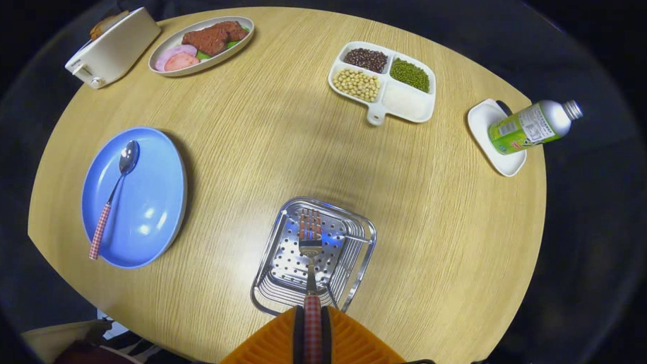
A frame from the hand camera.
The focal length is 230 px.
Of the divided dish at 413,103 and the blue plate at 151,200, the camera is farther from the divided dish.
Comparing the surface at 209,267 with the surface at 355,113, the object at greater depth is the surface at 355,113.
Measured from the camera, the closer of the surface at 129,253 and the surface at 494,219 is the surface at 129,253.
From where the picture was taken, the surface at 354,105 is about 11.6 in away.
